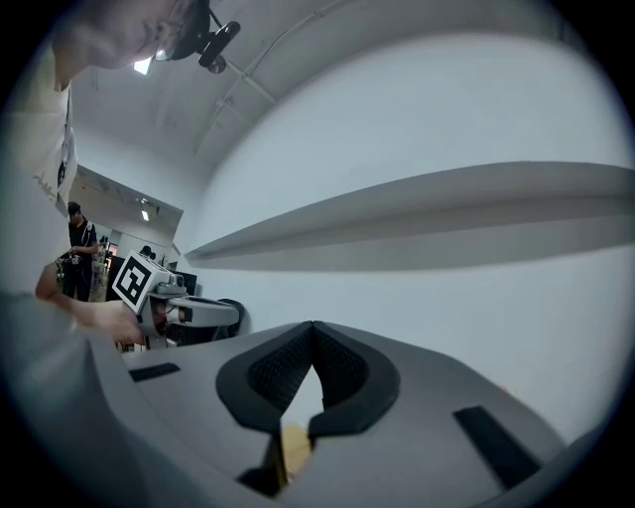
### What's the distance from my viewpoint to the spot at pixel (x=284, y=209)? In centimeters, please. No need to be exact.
45 centimeters

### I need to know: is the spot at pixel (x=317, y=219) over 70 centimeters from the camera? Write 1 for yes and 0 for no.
0

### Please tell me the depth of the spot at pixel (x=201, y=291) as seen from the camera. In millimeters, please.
1340 millimeters

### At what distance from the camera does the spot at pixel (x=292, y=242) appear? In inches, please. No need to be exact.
26 inches

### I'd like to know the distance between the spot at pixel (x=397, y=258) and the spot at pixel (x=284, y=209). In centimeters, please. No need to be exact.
36 centimeters

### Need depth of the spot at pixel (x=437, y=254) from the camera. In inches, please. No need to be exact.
13 inches

